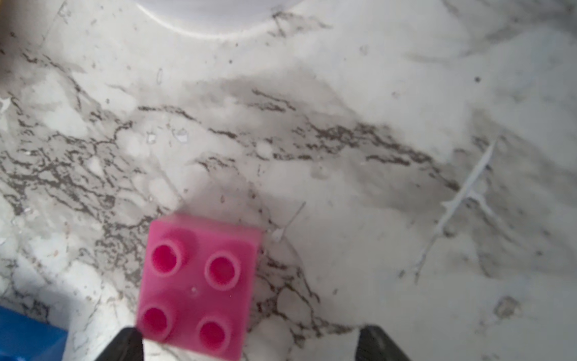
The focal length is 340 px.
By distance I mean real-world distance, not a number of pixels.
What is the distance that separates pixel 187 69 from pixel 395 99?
2.72 inches

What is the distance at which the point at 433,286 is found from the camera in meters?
0.115

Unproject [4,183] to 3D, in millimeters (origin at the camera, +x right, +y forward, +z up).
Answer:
(-105, 113, -1)

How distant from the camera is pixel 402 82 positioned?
0.372 ft

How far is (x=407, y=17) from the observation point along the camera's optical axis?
11.3 cm

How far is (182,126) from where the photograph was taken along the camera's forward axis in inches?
4.45

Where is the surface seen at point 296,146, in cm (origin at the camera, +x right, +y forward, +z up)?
(0.2, 11.3, 1.1)

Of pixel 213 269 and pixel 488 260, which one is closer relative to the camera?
pixel 213 269

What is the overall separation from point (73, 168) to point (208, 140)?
0.051 meters

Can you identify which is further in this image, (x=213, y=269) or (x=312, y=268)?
(x=312, y=268)

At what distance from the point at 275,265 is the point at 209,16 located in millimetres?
78

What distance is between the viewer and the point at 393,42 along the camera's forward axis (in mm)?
113

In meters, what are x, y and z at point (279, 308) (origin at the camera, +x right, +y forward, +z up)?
(-0.004, 0.115, -0.038)

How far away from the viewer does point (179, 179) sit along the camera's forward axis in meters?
0.113

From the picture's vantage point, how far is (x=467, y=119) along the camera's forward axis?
0.373ft

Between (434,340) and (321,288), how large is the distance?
36mm

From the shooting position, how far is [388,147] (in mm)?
114

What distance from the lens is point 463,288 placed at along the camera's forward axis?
115 mm

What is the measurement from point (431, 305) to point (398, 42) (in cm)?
7.7

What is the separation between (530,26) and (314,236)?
0.292ft

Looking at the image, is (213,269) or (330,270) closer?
(213,269)
